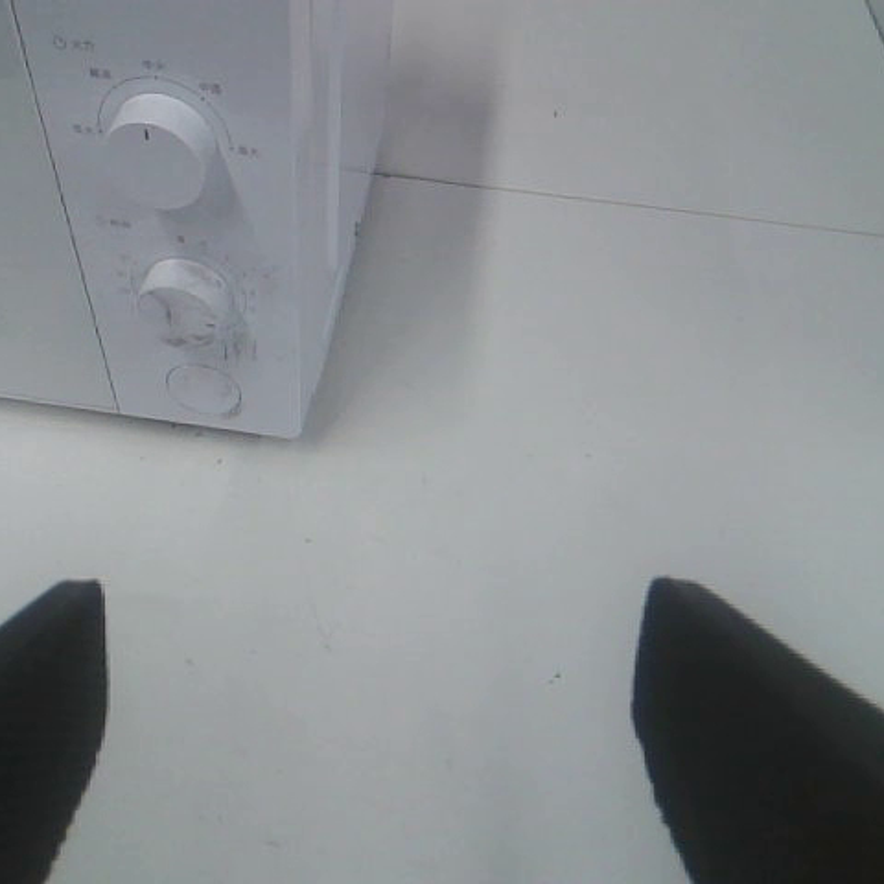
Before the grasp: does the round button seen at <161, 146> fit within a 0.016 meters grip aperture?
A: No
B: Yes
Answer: A: No
